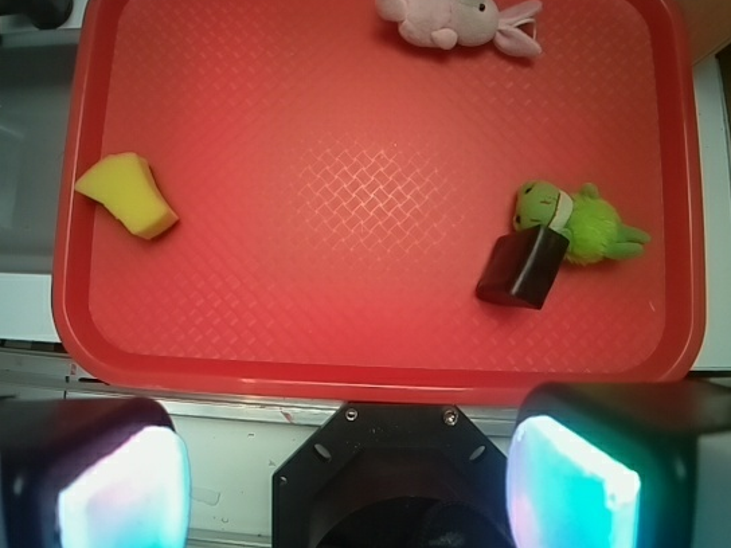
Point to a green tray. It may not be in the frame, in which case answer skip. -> skip
Q: distance between the surface at (375, 390) and the surface at (569, 359)? -> 0.130 m
Say the depth of the red tray at (367, 374). It may not be in the frame, in which case answer skip. -> 0.287 m
Need depth of the surface at (711, 176) from the camera. -> 0.315 m
